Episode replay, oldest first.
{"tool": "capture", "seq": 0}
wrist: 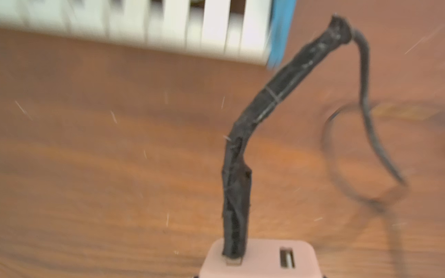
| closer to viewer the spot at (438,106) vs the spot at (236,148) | the spot at (236,148) |
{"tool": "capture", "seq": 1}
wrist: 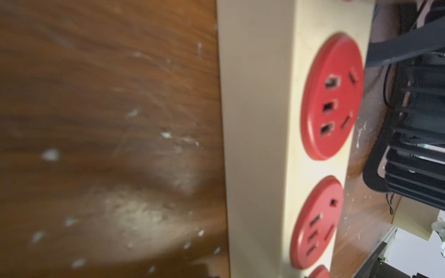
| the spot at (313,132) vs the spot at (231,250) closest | the spot at (313,132) |
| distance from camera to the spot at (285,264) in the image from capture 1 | 7.9 centimeters |
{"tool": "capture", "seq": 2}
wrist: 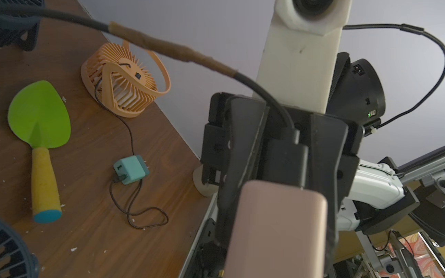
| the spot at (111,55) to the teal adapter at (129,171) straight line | 20.7 centimeters |
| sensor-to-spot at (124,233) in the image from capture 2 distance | 39.2 centimeters |
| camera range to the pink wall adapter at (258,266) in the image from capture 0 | 7.6 centimeters |
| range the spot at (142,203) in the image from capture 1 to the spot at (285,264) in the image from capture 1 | 5.2 centimeters |
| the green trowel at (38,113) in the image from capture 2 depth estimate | 38.3 centimeters |
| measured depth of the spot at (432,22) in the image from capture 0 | 18.5 centimeters |
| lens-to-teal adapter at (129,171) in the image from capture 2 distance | 43.3 centimeters |
